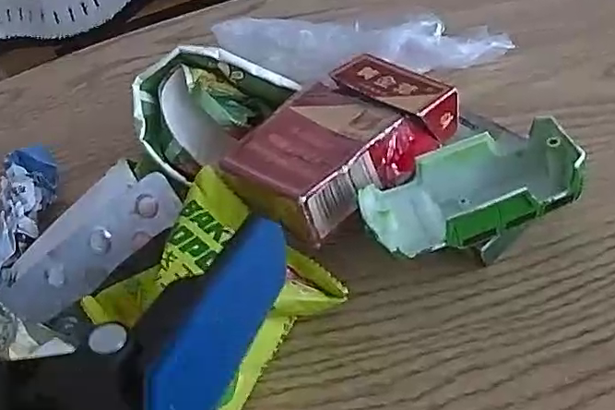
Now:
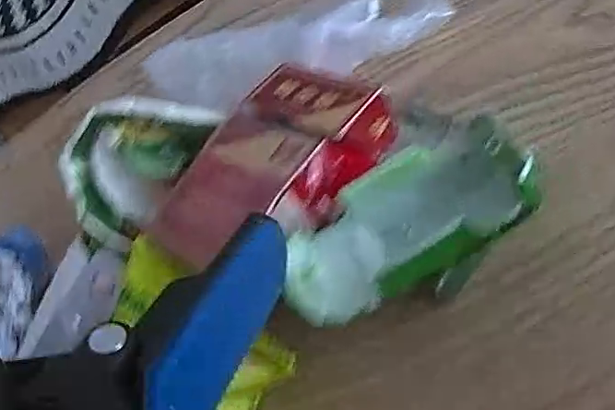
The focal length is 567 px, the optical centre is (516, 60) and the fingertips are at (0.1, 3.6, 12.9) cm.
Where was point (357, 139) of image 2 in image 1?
[428, 124]
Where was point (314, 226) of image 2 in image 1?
[383, 186]
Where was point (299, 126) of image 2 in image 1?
[380, 103]
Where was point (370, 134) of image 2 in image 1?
[439, 123]
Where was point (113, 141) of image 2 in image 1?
[188, 83]
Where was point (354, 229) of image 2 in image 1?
[419, 193]
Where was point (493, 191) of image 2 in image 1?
[543, 179]
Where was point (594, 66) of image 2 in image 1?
out of view
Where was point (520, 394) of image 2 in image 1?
[537, 345]
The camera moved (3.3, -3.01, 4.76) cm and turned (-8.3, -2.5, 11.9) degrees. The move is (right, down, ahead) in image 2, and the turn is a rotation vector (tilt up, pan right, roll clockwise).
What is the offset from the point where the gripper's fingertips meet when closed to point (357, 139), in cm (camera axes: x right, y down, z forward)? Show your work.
In image 1: (428, 124)
Lens distortion: small
Without the rotation = (428, 124) rotated by (8.3, 2.5, -11.9) degrees = (460, 56)
Disparity in x = 460 − 357 = 103 px
Pixels from centre = 460 − 516 = -56 px
Depth = (focal length × move right − pixels from centre × move ahead) / disparity = (567 × 3.3 − (-56) × 4.76) / 103 = (1871.1 − (-266.56)) / 103 = 2137.66 / 103 = 20.8 cm
Right of the camera ≈ -6.1 cm
Down from the camera ≈ 3.0 cm
From the fingertips = (right, down, depth) − fingertips = (-6.1, 3.0, 20.8) − (0.1, 3.6, 12.9) = (-6.2, -0.6, 7.9) cm
Between the fingers? no
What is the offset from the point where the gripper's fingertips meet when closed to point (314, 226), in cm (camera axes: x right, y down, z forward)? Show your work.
In image 1: (383, 186)
Lens distortion: too large to triangulate
Estimated depth ≈ 18.3 cm
Right of the camera ≈ -7.1 cm
Down from the camera ≈ 5.8 cm
From the fingertips = (right, down, depth) − fingertips = (-7.1, 5.8, 18.3) − (0.1, 3.6, 12.9) = (-7.2, 2.2, 5.4) cm
Between the fingers? no
